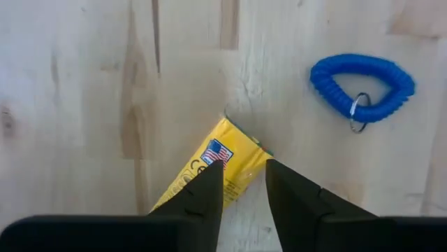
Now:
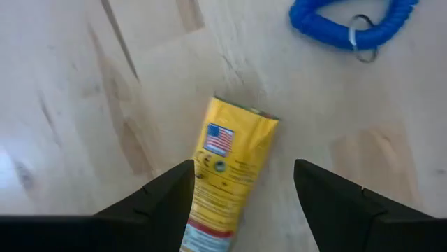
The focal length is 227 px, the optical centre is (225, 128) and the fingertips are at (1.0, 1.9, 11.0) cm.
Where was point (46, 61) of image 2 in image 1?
[74, 22]
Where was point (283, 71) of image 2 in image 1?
[289, 114]
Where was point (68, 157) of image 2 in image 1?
[62, 121]
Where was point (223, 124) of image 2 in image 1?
[225, 144]
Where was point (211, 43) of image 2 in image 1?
[237, 66]
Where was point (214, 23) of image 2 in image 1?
[246, 50]
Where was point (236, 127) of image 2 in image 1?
[235, 150]
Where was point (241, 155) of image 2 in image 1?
[231, 175]
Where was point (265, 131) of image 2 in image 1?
[257, 161]
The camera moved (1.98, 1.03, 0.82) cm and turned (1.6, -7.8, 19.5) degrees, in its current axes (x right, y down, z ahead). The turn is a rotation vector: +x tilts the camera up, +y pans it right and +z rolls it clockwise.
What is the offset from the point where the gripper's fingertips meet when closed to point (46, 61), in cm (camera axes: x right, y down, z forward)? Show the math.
Match in image 1: (74, 22)
Lens distortion: small
With the camera's turn undone = (74, 22) rotated by (-1.6, 7.8, -19.5) degrees = (93, 84)
Shift in x = 93 - 46 = 47 px
Pixels from centre = 93 - 225 = -132 px
Depth = (focal length * move right - pixels from centre * move ahead) / shift = (227 * 1.98 - (-132) * 0.82) / 47 = (449.46 - (-108.24)) / 47 = 557.7 / 47 = 11.9 cm
Right of the camera = (x - centre x) * depth / focal length = (46 - 225) * 11.9 / 227 = -9.4 cm
Down from the camera = (y - centre y) * depth / focal length = (61 - 128) * 11.9 / 227 = -3.5 cm
From the fingertips = (right, down, depth) - fingertips = (-9.4, -3.5, 11.9) - (1.0, 1.9, 11.0) = (-10.4, -5.4, 0.9) cm
If I closed now, would that point be between the fingertips? no
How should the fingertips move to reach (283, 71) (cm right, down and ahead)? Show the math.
Match in image 1: (289, 114)
Lens distortion: small
With the camera's turn undone = (289, 114) rotated by (-1.6, 7.8, -19.5) degrees = (315, 93)
Shift in x = 315 - 283 = 32 px
Pixels from centre = 315 - 225 = 90 px
Depth = (focal length * move right - pixels from centre * move ahead) / shift = (227 * 1.98 - 90 * 0.82) / 32 = (449.46 - 73.8) / 32 = 375.66 / 32 = 11.7 cm
Right of the camera = (x - centre x) * depth / focal length = (283 - 225) * 11.7 / 227 = 3.0 cm
Down from the camera = (y - centre y) * depth / focal length = (71 - 128) * 11.7 / 227 = -2.9 cm
From the fingertips = (right, down, depth) - fingertips = (3.0, -2.9, 11.7) - (1.0, 1.9, 11.0) = (2.0, -4.8, 0.7) cm
If I closed now, would that point be between the fingertips? no
